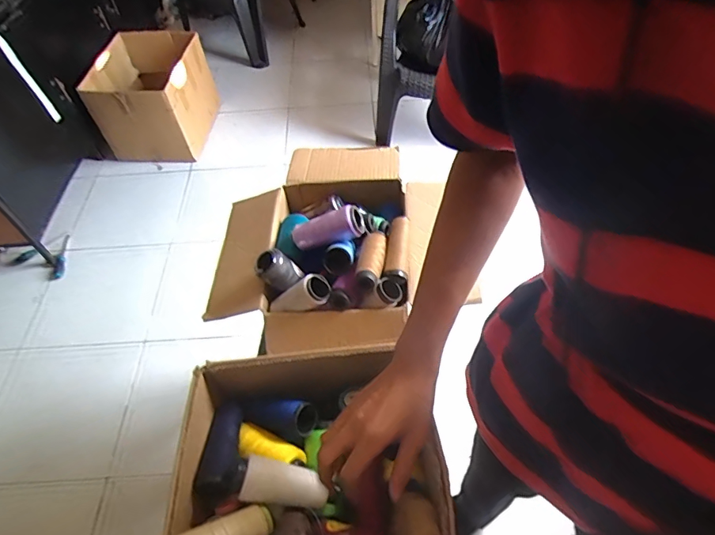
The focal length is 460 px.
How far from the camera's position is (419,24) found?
162.6cm

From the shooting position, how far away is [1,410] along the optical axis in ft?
4.36

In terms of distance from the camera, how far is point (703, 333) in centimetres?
24.3

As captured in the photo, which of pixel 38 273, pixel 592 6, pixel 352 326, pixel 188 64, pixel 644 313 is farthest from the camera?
pixel 188 64

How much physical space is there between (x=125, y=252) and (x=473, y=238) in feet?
4.92

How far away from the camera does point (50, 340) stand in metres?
1.41

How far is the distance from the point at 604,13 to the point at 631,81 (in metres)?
0.03

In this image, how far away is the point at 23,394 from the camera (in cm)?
135.3

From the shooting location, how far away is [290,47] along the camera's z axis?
2371 mm

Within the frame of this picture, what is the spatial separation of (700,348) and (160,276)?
5.154 ft

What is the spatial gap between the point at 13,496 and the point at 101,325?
48.2 centimetres

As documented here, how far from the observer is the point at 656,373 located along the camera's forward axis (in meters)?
0.28

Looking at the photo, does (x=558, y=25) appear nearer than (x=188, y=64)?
Yes

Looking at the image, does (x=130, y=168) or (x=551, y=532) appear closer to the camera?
(x=551, y=532)

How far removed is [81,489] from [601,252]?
136.4cm

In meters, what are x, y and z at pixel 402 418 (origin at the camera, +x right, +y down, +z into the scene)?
(0.042, 0.139, 0.421)

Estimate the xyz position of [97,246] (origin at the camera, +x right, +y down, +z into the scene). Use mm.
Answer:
(-916, -73, 1617)

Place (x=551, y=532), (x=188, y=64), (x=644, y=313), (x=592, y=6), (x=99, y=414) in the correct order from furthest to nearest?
(x=188, y=64) → (x=99, y=414) → (x=551, y=532) → (x=644, y=313) → (x=592, y=6)

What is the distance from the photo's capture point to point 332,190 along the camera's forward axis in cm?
87.0

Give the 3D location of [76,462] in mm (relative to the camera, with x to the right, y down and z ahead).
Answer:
(-743, 516, 1221)

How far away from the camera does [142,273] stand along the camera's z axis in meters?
1.56

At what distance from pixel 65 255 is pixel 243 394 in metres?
1.32

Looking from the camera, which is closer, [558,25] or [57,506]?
[558,25]
